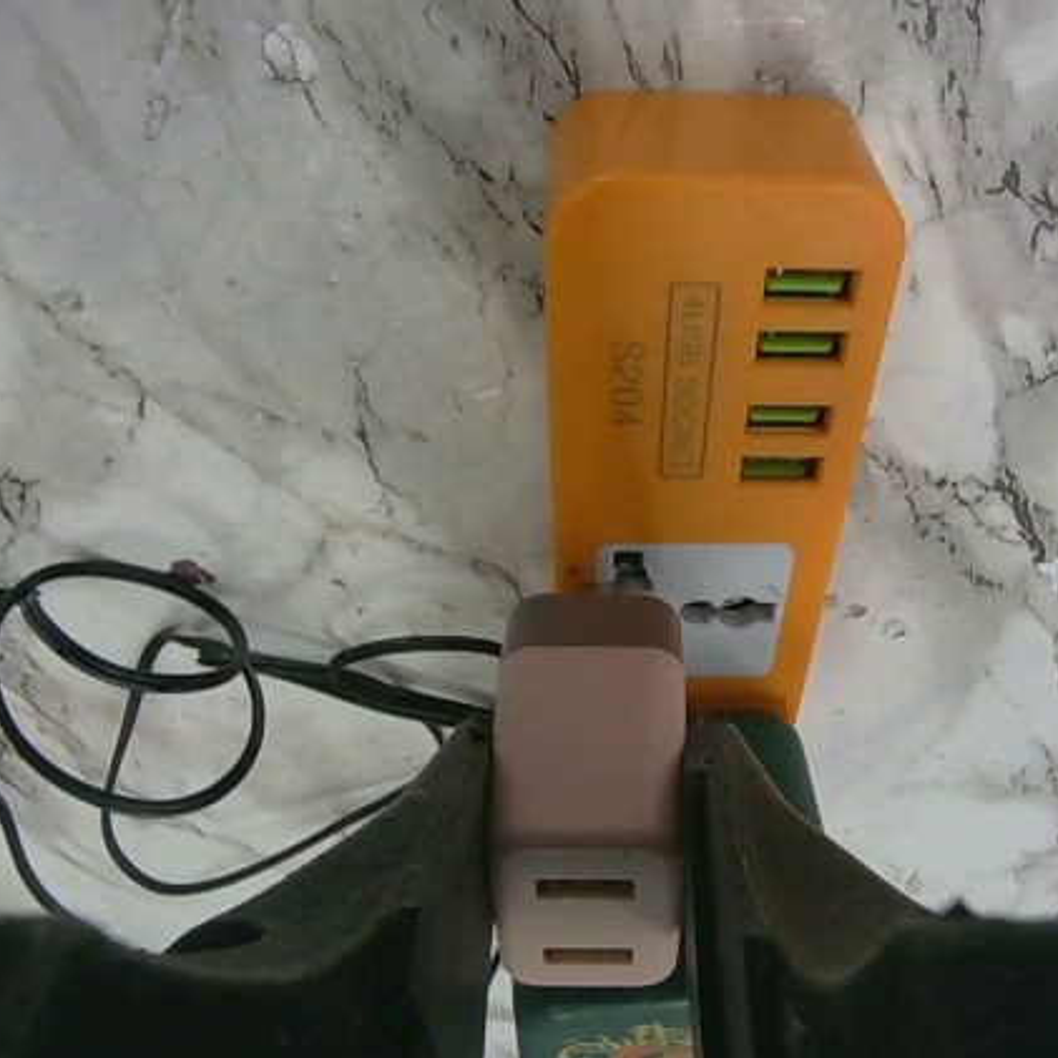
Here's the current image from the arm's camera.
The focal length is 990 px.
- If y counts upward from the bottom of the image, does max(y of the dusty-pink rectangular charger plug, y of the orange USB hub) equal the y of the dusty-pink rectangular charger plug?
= no
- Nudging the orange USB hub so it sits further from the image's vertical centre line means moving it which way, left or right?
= right
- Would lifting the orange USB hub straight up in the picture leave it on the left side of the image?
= no
